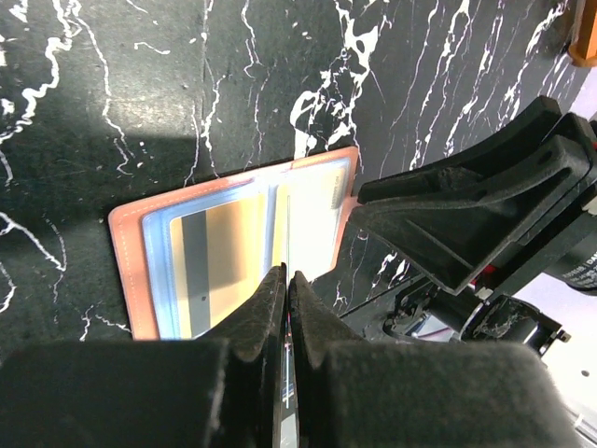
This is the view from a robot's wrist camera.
pixel (41, 88)-to-pixel (365, 189) depth gap (centimetres): 12.7
pixel (404, 35) range from camera (centimetres): 22.3
camera-to-pixel (466, 305) distance (centimetres): 46.2
distance from camera to pixel (122, 238) (centimetres): 15.9
